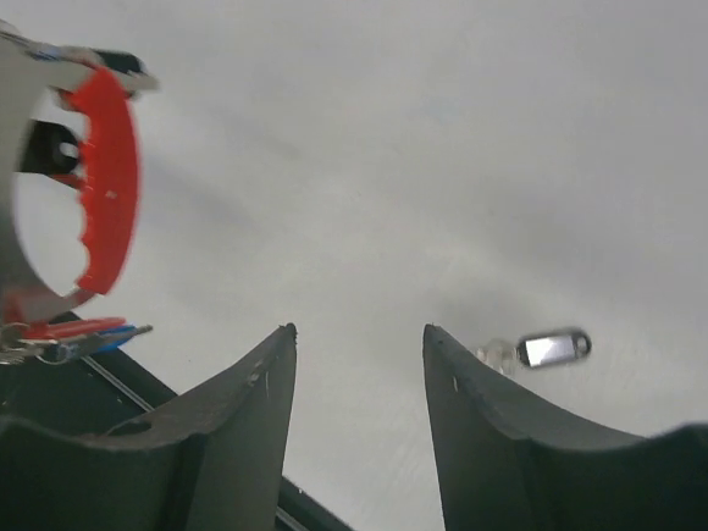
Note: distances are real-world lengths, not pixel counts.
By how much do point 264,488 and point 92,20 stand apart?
0.504m

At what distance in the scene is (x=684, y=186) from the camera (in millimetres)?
299

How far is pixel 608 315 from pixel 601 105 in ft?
0.460

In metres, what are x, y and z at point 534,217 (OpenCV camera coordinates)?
(0.124, -0.033, 0.326)

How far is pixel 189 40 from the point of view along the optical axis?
419 mm

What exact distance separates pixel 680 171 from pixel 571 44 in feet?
0.365

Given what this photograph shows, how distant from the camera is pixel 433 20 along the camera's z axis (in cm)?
35.4

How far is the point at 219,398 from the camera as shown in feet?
0.289

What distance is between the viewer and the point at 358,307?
36.2cm

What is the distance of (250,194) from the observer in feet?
1.293

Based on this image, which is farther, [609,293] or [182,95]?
[182,95]

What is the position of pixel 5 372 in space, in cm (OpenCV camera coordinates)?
(-33.8, 10.4, 46.1)

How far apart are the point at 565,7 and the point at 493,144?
0.103 metres

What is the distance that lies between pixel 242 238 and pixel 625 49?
309mm

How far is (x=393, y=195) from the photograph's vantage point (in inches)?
14.07

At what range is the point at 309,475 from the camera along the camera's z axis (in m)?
0.370

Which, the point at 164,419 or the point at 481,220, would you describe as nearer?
the point at 164,419

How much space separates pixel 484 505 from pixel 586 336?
0.902 ft

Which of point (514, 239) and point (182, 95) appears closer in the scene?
point (514, 239)

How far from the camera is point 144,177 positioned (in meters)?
0.427

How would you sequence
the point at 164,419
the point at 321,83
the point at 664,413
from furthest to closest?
1. the point at 321,83
2. the point at 664,413
3. the point at 164,419

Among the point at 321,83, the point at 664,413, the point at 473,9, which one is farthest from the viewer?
the point at 321,83

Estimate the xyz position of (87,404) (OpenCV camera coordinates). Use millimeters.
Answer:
(-245, 128, 435)
